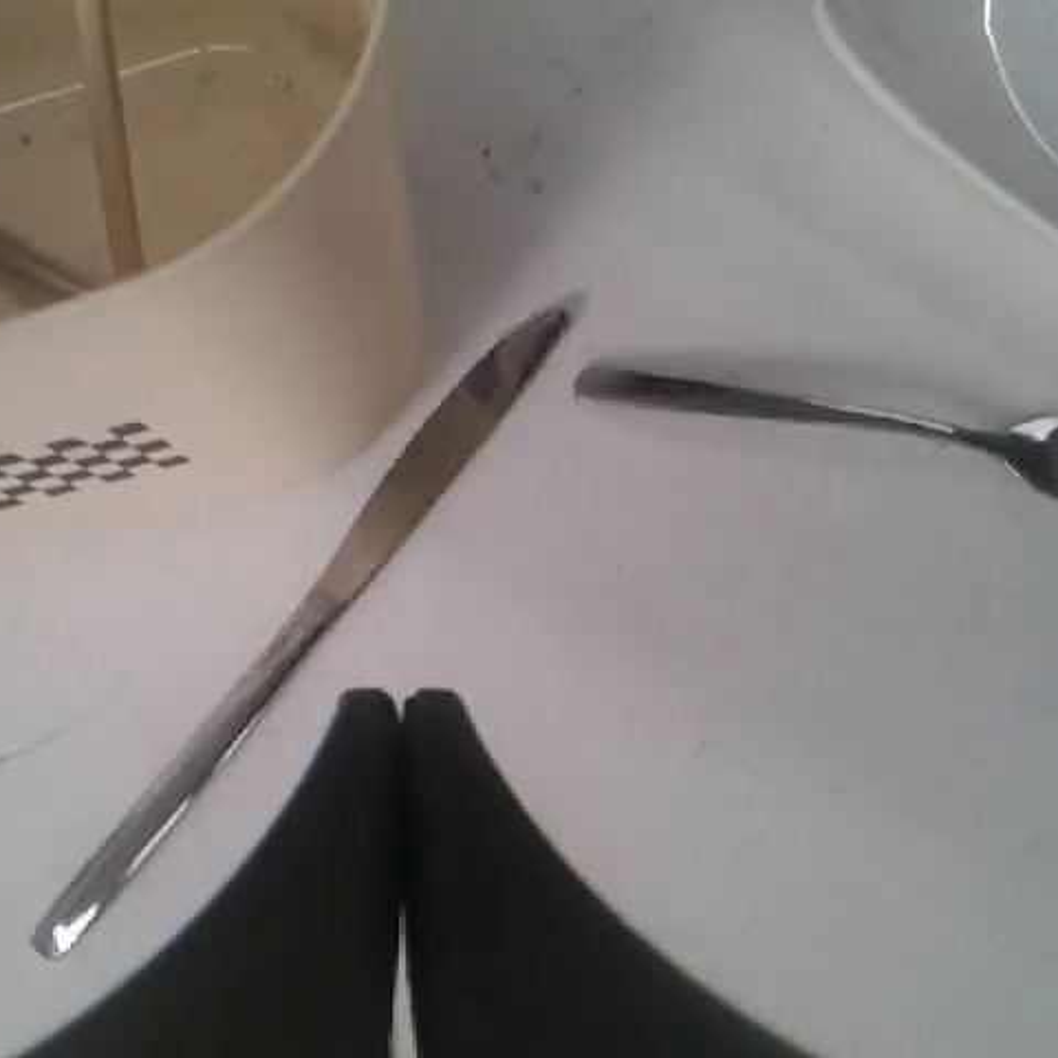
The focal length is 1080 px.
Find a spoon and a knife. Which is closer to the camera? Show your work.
Spoon: pixel (1045, 450), depth ≈ 26.5 cm
Knife: pixel (463, 419), depth ≈ 29.8 cm
Compare the depths: 26.5 < 29.8
Answer: spoon
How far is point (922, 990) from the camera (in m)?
0.238
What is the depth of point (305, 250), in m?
0.186
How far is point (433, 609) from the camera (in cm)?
28.3
